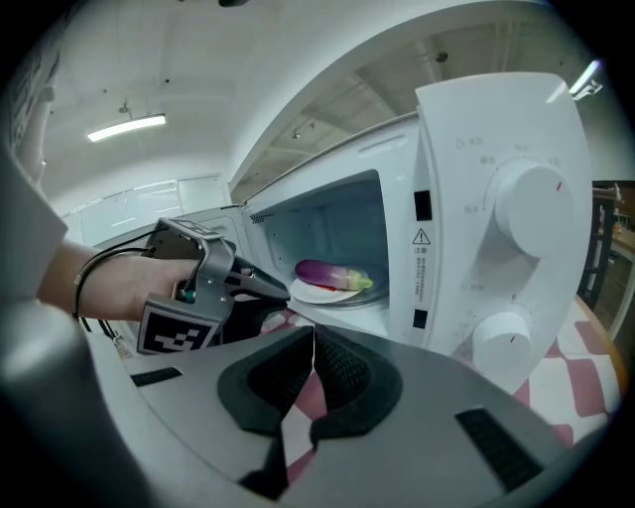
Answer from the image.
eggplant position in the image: column 327, row 271
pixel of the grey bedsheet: No grey bedsheet in view
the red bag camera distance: Can't see any red bag
